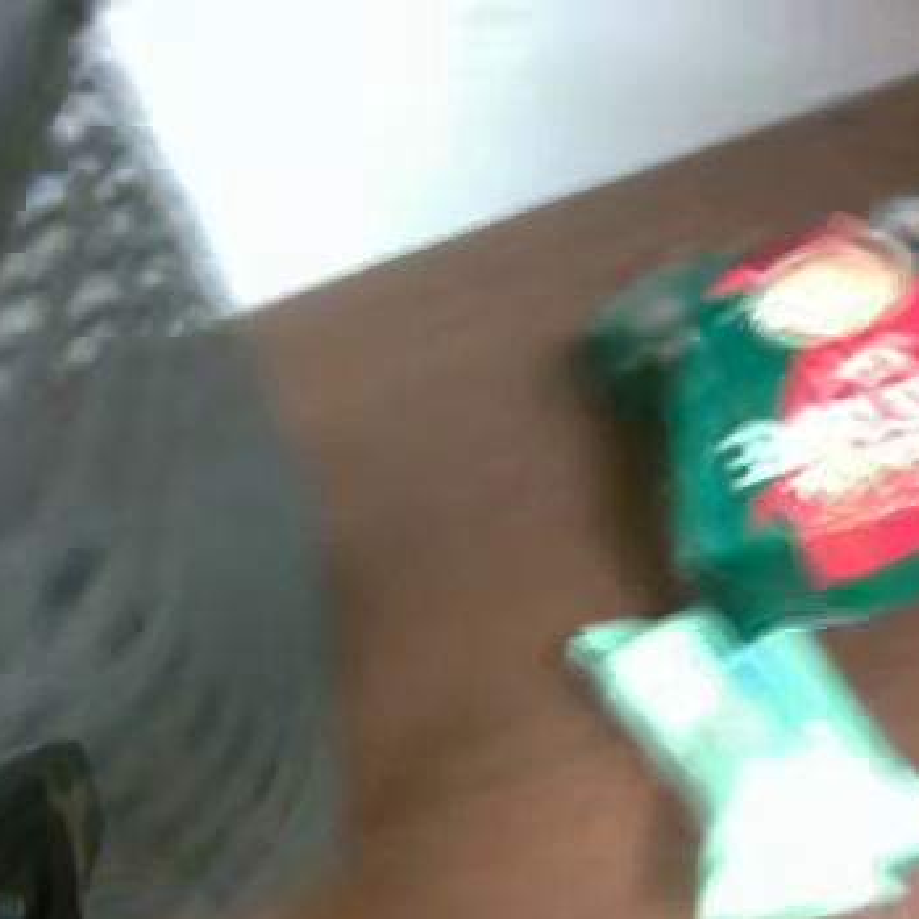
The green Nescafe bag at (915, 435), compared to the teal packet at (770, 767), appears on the right side in the image.
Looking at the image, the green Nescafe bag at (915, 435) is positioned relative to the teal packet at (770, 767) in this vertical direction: up.
